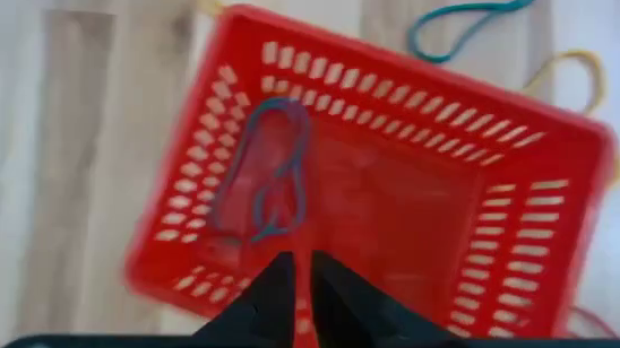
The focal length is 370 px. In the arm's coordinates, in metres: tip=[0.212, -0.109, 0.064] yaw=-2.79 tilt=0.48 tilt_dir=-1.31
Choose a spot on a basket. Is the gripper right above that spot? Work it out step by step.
Basket: at (541, 176)
Where the gripper would land: (285, 261)
Error right in the picture ~ 0.106 m
Error up in the picture ~ 0.036 m
Picture right, in the arm's axes = (cos(yaw), sin(yaw)) = (cos(-2.79), sin(-2.79)) = (-0.939, -0.344)
Picture up, in the arm's axes = (-sin(yaw), cos(yaw)) = (0.344, -0.939)
Move = error right * picture right + error up * picture up = 0.106 * (-0.939, -0.344) + 0.036 * (0.344, -0.939) = (-0.087, -0.070) m
Target = tip + move = (0.212, -0.109) + (-0.087, -0.070) = (0.125, -0.179) m
Distance to move = sqrt((-0.087)**2 + (-0.070)**2) = 0.112 m
Lined up (within 0.02 m)? 0.112 >= 0.02, so no
